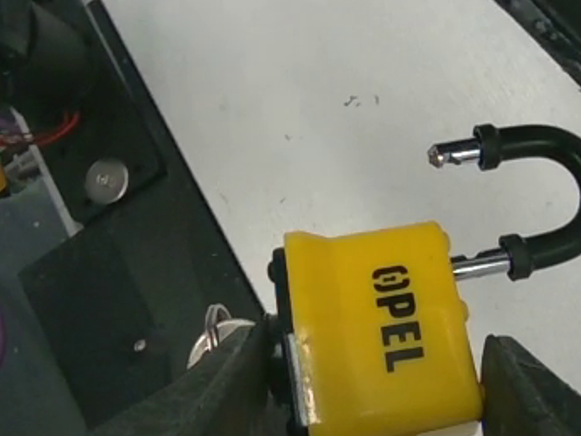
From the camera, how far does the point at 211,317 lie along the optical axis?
0.425m

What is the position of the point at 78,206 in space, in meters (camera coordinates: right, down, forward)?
(-0.133, -0.007, 0.488)

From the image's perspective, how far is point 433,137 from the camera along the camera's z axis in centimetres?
42.3

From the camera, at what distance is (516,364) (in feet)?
0.375

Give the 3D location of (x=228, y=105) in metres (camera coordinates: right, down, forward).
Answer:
(-0.037, -0.070, 0.472)

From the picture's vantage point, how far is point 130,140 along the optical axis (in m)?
0.482

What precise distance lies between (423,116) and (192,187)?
0.150 m

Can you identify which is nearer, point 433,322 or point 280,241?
point 433,322

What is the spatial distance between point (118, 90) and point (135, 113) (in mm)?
21

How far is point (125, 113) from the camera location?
48.6 cm

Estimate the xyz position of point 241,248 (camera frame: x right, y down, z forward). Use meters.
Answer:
(-0.028, 0.019, 0.452)

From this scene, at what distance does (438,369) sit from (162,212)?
0.356 metres

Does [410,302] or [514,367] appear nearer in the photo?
[514,367]

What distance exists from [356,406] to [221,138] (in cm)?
35.2

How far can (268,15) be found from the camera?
0.473 meters

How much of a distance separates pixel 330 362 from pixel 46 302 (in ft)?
1.279

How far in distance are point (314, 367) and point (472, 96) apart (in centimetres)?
31.6

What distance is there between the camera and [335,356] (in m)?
0.136

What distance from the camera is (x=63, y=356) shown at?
47.8cm

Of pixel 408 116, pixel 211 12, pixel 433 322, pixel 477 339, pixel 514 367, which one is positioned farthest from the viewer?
pixel 211 12

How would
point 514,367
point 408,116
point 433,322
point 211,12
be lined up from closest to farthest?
point 514,367
point 433,322
point 408,116
point 211,12

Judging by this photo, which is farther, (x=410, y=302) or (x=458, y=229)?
(x=458, y=229)

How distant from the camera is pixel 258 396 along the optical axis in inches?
5.11
